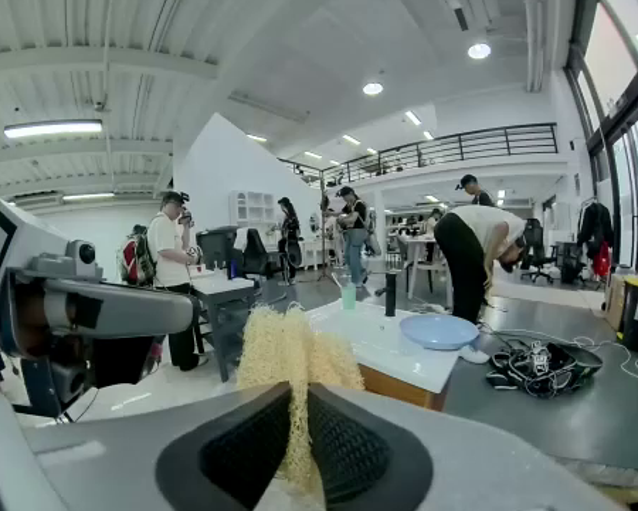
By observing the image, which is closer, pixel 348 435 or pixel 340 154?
pixel 348 435

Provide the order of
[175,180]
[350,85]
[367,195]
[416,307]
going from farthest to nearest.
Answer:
1. [367,195]
2. [350,85]
3. [175,180]
4. [416,307]

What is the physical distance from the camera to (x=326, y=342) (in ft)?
0.378

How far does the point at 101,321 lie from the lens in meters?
0.083

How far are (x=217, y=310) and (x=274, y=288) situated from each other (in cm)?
203.5

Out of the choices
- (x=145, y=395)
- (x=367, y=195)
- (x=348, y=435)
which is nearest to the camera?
(x=348, y=435)

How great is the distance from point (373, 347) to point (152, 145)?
3946mm

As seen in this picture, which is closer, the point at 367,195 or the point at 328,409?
the point at 328,409

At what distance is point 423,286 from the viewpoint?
3005 millimetres

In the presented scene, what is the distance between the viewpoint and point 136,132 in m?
2.260

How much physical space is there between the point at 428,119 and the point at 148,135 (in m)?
6.122

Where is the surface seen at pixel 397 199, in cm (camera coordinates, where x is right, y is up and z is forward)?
(215.8, 155.3, 575.0)

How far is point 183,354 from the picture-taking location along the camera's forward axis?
1.532m

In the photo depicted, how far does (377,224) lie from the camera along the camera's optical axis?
596.7 cm

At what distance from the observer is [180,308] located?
11.0cm

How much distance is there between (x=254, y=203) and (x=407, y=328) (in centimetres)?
403.7

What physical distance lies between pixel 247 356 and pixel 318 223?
549.6 centimetres

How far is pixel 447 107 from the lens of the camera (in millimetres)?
4557

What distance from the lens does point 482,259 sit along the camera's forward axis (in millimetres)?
1160

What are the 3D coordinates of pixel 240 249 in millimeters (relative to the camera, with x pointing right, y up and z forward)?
(-948, 89, 2489)

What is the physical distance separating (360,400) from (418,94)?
20.180 feet

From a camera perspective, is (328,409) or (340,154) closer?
(328,409)

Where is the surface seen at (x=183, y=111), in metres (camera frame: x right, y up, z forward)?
(-1.577, 1.798, 2.081)
